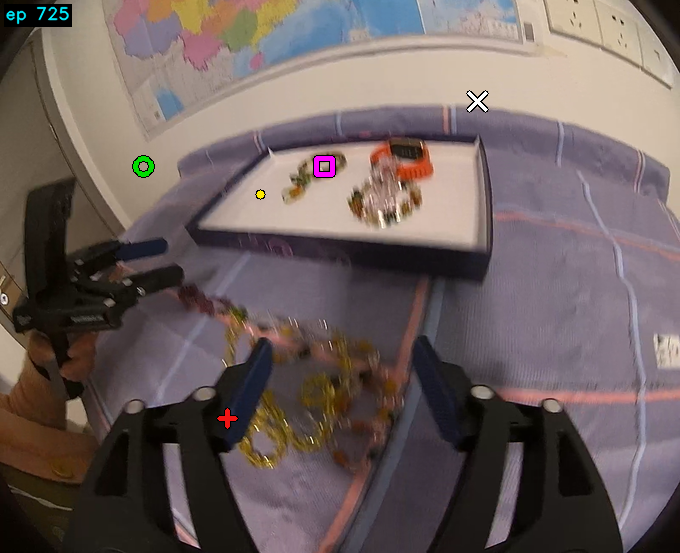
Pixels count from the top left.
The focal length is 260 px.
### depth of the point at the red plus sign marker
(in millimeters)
The camera is 65 millimeters from the point at the red plus sign marker.

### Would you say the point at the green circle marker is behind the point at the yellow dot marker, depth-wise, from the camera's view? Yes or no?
yes

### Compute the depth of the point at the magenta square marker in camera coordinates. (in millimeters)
The camera is 318 millimeters from the point at the magenta square marker.

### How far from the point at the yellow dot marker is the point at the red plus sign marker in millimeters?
298 millimeters

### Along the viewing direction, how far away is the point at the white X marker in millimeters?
Around 270 millimeters.

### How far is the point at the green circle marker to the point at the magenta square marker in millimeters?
Roughly 827 millimeters in a straight line.

